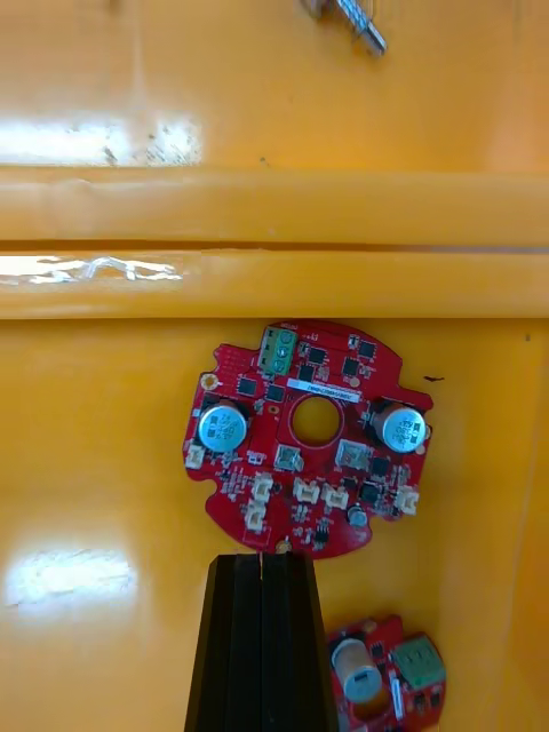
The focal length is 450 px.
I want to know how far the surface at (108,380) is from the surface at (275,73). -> 4.8 inches
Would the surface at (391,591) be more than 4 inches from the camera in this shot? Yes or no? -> Yes
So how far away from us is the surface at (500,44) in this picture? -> 5.9 inches
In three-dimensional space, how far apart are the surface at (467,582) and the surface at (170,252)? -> 7.6 inches
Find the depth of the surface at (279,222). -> 3.8 inches
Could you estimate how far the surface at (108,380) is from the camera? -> 6.6 inches
